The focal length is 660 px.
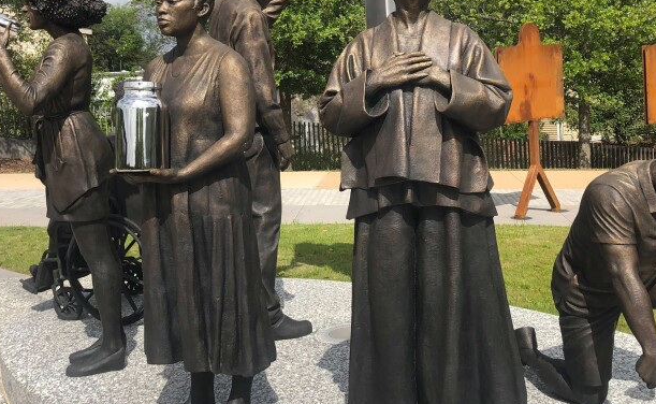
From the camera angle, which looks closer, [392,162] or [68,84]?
[392,162]

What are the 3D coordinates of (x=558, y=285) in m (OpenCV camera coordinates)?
(1.11, 0.40, 3.14)

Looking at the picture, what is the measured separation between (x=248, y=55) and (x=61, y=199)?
133 cm

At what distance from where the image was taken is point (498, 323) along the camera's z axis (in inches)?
104

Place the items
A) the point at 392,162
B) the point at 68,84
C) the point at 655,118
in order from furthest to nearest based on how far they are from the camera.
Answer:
the point at 655,118 → the point at 68,84 → the point at 392,162

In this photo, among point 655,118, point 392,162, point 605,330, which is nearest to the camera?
point 392,162

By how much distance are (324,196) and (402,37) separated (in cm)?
983

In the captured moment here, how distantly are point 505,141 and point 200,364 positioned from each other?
17829 millimetres

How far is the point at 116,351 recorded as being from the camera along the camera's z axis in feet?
12.4

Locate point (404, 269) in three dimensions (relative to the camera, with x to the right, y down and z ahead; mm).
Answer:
(298, 260, 2557)

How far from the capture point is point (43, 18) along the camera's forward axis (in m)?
3.60

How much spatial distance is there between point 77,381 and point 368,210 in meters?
2.00

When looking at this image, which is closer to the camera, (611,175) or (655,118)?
(611,175)

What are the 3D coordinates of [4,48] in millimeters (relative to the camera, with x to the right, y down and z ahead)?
(-1589, -755, 3279)

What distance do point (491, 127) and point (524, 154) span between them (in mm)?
18278

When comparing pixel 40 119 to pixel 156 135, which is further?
pixel 40 119

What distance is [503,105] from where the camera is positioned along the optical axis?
8.03ft

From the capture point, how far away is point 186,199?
2.78 m

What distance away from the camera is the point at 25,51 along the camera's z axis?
19374mm

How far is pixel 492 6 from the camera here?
20466 millimetres

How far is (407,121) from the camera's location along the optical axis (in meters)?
2.44

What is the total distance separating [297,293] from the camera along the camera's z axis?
5.35 m

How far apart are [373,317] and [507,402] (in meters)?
0.65
